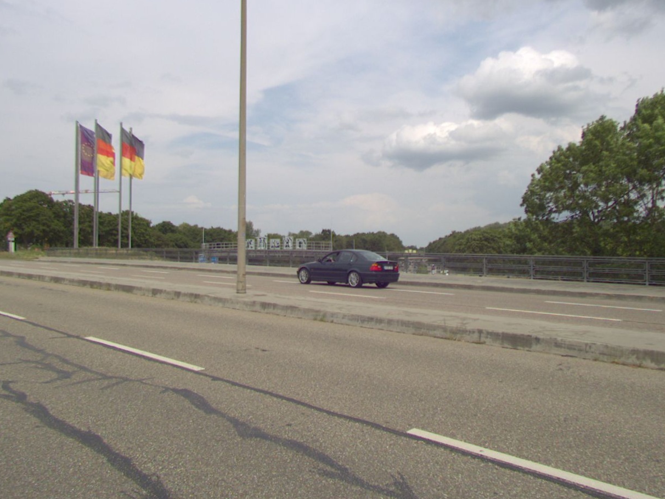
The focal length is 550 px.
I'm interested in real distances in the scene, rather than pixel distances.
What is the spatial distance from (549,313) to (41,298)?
41.9 ft

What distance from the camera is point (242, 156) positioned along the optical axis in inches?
492

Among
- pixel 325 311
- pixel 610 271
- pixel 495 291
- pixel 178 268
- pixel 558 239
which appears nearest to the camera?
pixel 325 311

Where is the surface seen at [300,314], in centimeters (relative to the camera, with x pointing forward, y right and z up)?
(1018, -58, -117)

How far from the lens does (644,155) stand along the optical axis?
74.8 ft

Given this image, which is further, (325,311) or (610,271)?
(610,271)

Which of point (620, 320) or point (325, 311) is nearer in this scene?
point (325, 311)

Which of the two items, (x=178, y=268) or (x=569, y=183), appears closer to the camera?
(x=569, y=183)

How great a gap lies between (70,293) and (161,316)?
20.9ft

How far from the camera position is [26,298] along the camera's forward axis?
14568 mm

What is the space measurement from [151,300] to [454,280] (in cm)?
1484

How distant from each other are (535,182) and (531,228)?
211cm

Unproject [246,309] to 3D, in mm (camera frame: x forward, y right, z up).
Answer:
(11235, -1778, -1199)

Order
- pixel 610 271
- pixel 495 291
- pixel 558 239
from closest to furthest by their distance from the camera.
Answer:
pixel 495 291 → pixel 610 271 → pixel 558 239

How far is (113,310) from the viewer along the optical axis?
1180 cm

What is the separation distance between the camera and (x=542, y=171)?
86.9 ft

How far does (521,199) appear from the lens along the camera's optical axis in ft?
90.2

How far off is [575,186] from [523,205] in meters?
4.79

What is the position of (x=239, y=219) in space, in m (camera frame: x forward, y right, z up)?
(12.52, -2.14, 0.68)

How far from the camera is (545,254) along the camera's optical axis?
25.1m

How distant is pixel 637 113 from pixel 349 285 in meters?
14.9

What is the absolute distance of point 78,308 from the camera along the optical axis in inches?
483

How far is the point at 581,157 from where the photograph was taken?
24.8 meters
